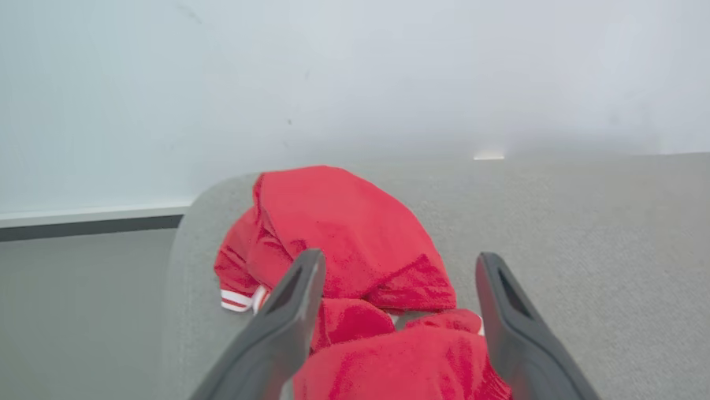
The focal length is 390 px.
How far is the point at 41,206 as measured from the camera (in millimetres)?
746

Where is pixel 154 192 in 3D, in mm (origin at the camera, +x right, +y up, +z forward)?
(-365, 12, 753)

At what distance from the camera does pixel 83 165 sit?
699 mm

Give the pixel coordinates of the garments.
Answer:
[341,222]

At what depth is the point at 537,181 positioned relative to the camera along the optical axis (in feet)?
1.447

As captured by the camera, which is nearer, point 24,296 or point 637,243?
point 637,243

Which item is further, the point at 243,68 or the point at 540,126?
the point at 540,126

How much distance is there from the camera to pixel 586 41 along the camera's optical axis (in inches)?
24.03

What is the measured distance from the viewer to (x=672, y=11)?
0.580 m

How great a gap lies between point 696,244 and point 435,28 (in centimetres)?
47.0

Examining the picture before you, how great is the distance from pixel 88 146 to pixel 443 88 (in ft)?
1.928

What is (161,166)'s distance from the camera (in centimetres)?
71.5

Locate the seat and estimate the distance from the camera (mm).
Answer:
[687, 278], 391 mm

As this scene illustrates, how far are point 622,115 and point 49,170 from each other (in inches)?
41.19

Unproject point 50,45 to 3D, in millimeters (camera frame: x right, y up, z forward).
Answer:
(-404, 204, 567)

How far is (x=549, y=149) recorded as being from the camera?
760mm

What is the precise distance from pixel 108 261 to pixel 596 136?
0.956m

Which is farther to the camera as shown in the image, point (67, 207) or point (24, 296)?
point (67, 207)

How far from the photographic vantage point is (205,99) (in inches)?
25.16
